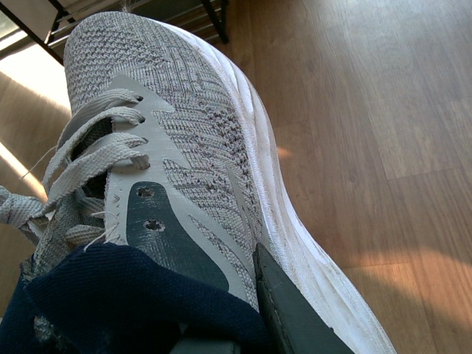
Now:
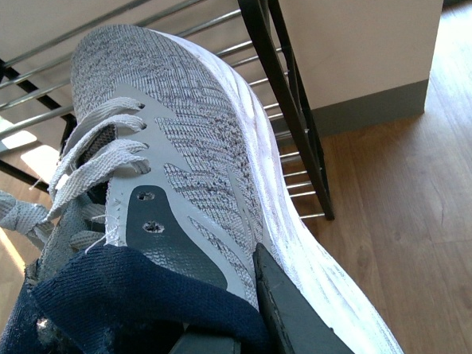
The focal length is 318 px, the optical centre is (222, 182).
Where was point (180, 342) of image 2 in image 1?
on the gripper
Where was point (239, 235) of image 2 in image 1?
moved
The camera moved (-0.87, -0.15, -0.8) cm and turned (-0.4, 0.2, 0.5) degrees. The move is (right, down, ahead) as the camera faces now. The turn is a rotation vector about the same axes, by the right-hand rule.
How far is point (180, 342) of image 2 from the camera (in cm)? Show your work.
Same point in image 1: it moves with the camera, so can't triangulate
Depth by eye ~ 5.9 cm
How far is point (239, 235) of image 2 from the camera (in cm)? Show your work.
Same point in image 1: it moved, so can't triangulate
Depth by eye ~ 8.9 cm
